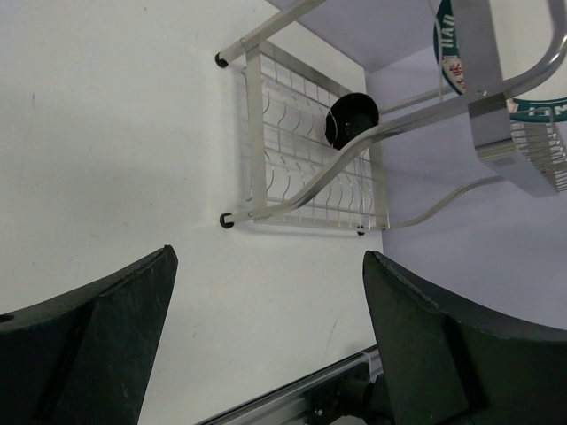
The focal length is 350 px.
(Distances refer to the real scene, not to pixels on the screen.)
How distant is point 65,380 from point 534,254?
0.835 metres

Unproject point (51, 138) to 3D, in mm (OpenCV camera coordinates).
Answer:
(-245, -81, 366)

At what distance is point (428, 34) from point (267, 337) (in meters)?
0.769

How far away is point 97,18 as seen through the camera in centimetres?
41.9

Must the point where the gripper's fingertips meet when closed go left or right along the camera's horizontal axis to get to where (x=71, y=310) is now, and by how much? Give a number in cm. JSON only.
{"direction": "left", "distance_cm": 4.4}

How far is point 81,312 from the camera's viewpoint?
0.269ft

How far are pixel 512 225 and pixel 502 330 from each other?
2.602ft

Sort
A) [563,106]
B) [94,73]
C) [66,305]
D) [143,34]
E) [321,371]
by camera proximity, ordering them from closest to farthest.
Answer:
1. [66,305]
2. [563,106]
3. [94,73]
4. [143,34]
5. [321,371]

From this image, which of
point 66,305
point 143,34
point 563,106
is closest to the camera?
point 66,305

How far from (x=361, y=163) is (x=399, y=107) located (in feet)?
0.469

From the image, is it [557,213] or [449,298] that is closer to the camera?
[449,298]

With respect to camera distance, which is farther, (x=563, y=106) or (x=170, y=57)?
(x=170, y=57)

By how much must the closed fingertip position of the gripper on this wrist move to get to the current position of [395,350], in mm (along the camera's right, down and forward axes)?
(41, 25, -42)

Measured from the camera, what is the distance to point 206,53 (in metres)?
0.537

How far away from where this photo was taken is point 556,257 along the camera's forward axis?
0.671m

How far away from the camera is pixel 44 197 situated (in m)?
0.354

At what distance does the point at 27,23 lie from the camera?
36.4 cm

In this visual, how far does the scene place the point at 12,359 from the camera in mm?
61

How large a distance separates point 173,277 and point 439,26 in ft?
1.183

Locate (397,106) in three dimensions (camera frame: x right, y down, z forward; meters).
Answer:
(0.248, -0.233, 0.744)

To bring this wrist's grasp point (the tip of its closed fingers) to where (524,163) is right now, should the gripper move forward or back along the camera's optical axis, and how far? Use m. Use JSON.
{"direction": "forward", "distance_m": 0.175}

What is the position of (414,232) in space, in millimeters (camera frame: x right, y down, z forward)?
(329, 44, 862)

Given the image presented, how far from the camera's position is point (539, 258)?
0.689m

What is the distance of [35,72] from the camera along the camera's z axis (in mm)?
363

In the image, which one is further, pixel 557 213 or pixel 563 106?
pixel 557 213

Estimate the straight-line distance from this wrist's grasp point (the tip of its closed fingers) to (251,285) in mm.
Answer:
403

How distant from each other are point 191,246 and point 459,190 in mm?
497
